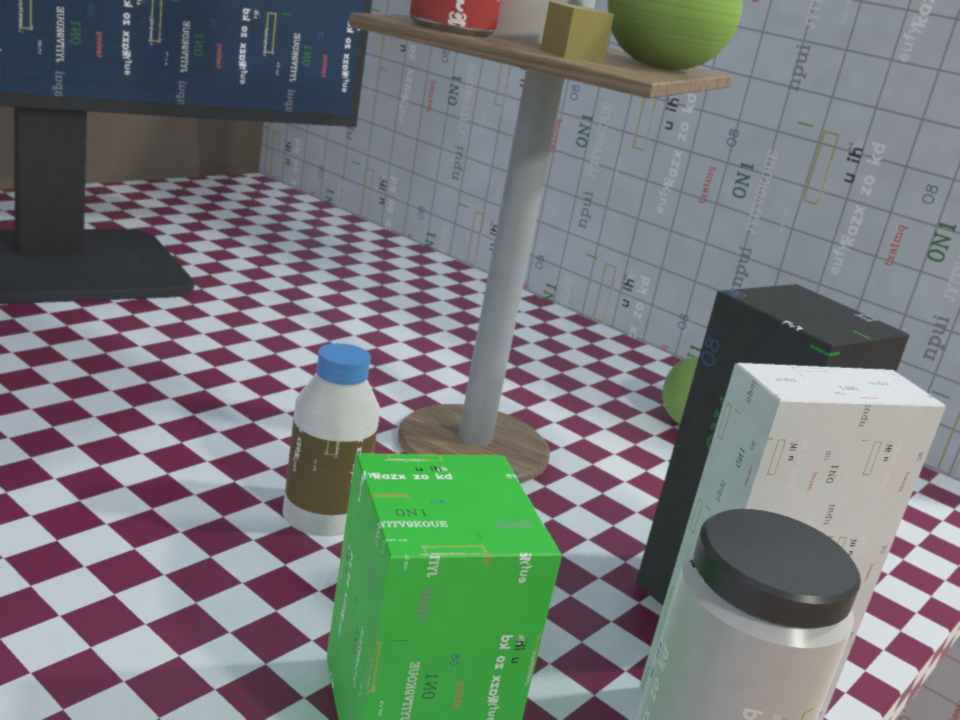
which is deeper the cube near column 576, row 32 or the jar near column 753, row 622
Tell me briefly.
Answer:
The cube, it's more distant.
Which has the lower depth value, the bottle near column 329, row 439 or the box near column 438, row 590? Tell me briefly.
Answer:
Pretty sure it's the box.
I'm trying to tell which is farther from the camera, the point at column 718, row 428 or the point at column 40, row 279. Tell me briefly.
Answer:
It would be the point at column 40, row 279.
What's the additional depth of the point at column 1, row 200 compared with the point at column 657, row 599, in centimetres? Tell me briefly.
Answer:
By about 47.0 cm.
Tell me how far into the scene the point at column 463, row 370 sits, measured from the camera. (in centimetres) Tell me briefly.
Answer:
About 86.7 cm.
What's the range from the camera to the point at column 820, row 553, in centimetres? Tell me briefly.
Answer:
Estimated at 40.0 cm.
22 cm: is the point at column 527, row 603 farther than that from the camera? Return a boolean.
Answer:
True
